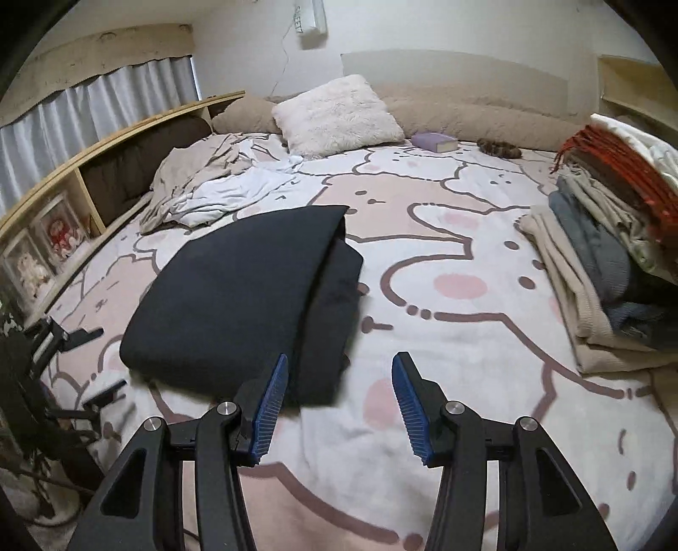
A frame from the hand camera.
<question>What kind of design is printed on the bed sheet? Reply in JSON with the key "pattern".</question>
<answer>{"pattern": "cartoon animals"}</answer>
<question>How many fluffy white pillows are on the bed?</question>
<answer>Just one</answer>
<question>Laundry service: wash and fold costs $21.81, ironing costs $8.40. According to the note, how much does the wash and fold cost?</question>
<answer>The wash and fold costs $21.81.</answer>
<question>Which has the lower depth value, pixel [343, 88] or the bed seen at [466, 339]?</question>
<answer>The bed seen at [466, 339]</answer>
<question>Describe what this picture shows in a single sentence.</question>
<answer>A robot's gripper jaws reach over a bed that holds a folded black cloth, a stack of folded clothes, a fluffy pillow and some rumpled fabric.</answer>
